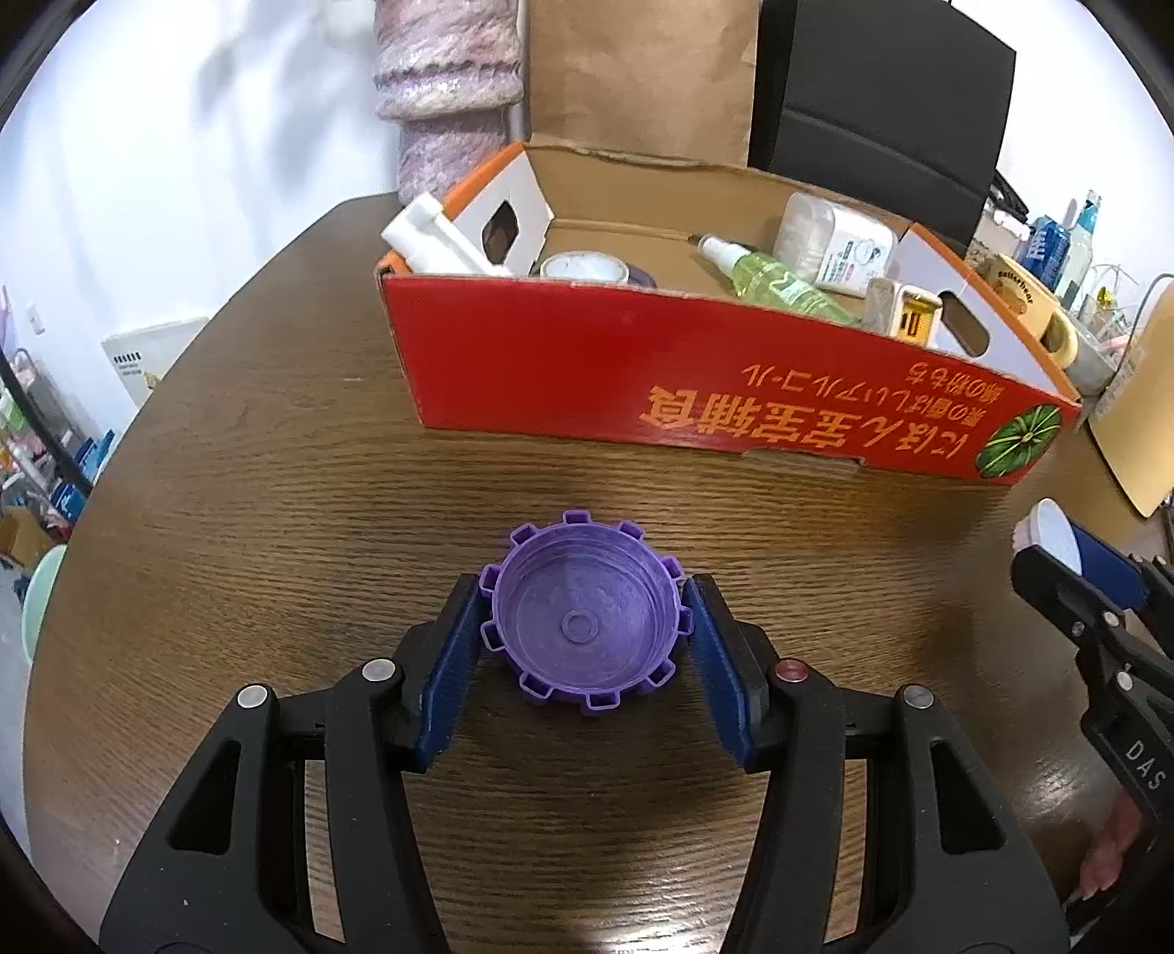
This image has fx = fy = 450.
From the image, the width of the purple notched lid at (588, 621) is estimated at 5.0cm.
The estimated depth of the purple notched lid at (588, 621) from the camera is 10.5cm.
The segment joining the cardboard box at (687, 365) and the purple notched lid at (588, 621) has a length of 8.2cm.
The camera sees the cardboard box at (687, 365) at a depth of 13.8cm.
